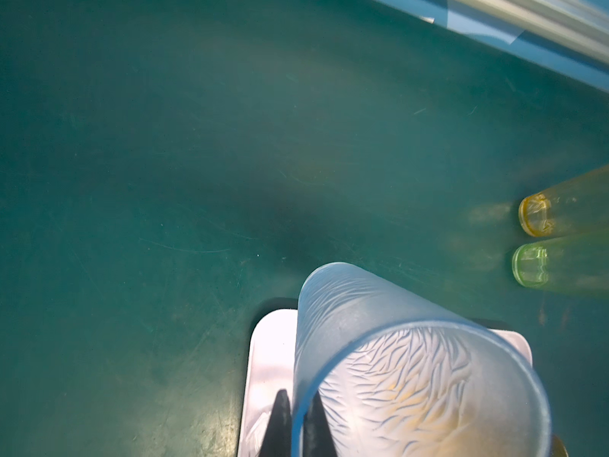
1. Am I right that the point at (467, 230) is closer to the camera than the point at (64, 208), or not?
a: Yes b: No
b: No
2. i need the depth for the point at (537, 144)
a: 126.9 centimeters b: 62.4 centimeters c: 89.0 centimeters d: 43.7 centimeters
d: 43.7 centimeters
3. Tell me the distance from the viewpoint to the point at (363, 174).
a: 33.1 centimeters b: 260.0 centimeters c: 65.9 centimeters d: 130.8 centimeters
a: 33.1 centimeters
